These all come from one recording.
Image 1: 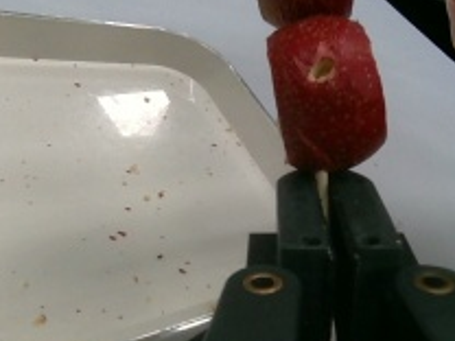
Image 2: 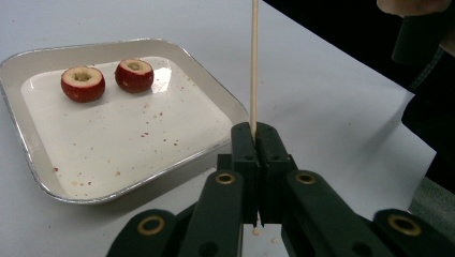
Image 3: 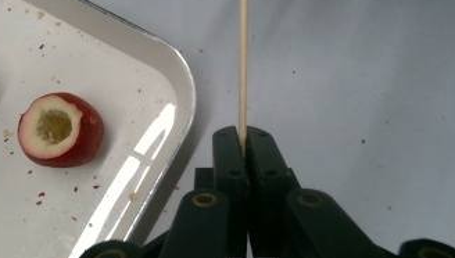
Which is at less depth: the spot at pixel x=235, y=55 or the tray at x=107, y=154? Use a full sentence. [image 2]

Between the spot at pixel x=235, y=55 and the tray at x=107, y=154, the lens is nearest to the tray at x=107, y=154.

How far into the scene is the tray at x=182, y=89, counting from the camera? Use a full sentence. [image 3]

The camera is separated from the tray at x=182, y=89 by 13.1cm.

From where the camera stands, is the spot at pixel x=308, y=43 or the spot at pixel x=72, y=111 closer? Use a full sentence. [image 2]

The nearer to the camera, of the spot at pixel x=308, y=43 and the spot at pixel x=72, y=111, is the spot at pixel x=72, y=111.

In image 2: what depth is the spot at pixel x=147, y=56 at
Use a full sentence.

The scene depth at the spot at pixel x=147, y=56 is 24.7cm.

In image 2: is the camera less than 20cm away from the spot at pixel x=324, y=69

nope

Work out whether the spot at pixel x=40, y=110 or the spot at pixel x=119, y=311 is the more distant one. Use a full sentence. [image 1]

Depth comparison of the spot at pixel x=40, y=110 and the spot at pixel x=119, y=311: the farther is the spot at pixel x=40, y=110.

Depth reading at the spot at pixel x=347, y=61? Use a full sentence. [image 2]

The spot at pixel x=347, y=61 lies at roughly 39.9cm from the camera.

